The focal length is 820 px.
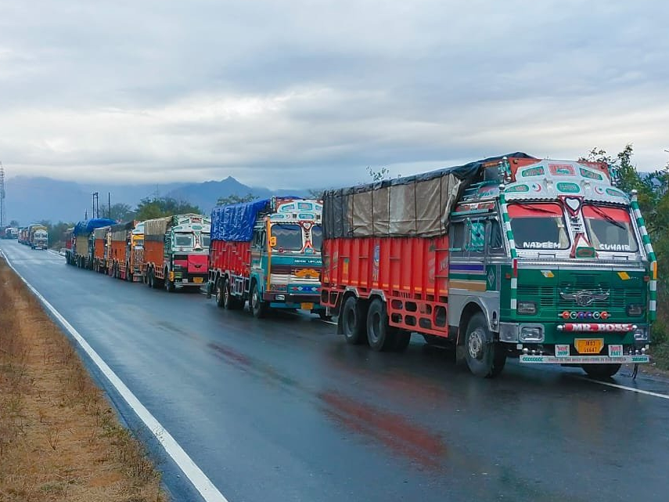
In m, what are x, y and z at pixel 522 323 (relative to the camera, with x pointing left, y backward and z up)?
(-2.62, -11.72, -1.02)

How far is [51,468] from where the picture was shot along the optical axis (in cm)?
732

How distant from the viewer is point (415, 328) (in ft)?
48.2

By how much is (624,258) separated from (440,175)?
3.25 metres

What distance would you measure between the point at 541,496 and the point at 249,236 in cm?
1798

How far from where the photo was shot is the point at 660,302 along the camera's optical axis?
729 inches

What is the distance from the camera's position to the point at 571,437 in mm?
8774

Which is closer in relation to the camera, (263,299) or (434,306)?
(434,306)

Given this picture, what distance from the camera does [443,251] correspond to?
1385 centimetres

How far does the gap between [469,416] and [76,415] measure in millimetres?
4657

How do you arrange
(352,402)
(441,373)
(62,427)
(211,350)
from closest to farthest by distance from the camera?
(62,427) → (352,402) → (441,373) → (211,350)

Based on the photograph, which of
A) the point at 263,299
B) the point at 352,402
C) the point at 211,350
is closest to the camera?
the point at 352,402

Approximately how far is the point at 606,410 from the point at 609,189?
13.0 ft

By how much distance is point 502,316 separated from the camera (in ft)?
38.8

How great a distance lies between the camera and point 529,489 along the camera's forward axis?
6.88 meters

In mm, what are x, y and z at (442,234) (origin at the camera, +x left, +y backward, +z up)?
(-1784, -13788, 273)

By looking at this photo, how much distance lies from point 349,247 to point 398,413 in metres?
7.94

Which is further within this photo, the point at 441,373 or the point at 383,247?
the point at 383,247

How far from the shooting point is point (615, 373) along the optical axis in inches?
517

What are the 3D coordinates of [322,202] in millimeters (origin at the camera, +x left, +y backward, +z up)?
(276, -18989, 1120)

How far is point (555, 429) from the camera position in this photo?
9169 millimetres

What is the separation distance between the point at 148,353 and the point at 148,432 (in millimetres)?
6620

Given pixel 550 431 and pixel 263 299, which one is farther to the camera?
pixel 263 299
